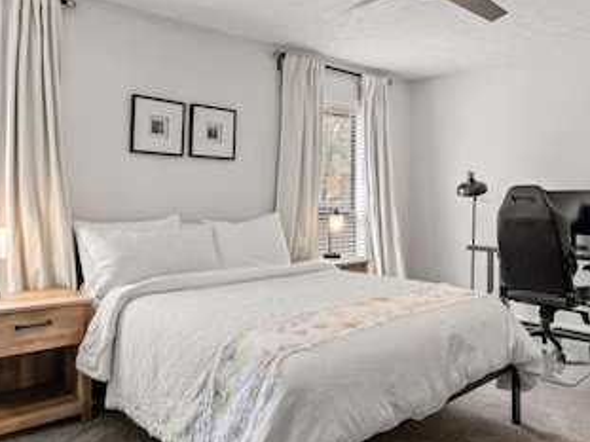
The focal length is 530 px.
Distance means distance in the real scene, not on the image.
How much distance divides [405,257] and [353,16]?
274cm

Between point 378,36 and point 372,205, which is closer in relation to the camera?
point 378,36

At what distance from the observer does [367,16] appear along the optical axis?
3.66 m

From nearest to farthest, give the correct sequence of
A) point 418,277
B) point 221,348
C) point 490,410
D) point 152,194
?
point 221,348
point 490,410
point 152,194
point 418,277

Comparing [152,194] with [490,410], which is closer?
[490,410]

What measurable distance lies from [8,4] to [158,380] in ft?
7.42

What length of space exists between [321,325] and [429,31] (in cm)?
278

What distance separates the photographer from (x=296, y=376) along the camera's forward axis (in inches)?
66.5

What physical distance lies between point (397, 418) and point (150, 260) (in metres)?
1.68

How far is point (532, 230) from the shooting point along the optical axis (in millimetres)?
3602

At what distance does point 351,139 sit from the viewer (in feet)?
17.1

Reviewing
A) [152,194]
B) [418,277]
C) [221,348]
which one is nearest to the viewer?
[221,348]

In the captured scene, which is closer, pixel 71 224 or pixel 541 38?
pixel 71 224

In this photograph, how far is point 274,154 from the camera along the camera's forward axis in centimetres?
438

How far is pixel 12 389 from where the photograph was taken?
2869 millimetres

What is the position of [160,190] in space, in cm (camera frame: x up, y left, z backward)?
(21, 94, -370)

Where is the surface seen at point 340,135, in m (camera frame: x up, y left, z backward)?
(0.82, -0.43, -5.13)

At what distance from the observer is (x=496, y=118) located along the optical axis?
5003 millimetres

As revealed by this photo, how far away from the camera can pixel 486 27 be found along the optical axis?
12.7ft

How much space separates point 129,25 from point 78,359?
85.0 inches

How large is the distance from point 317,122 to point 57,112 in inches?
85.6

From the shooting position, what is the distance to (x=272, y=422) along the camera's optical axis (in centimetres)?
164

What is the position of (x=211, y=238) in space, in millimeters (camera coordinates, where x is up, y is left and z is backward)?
(-109, 543, -3435)
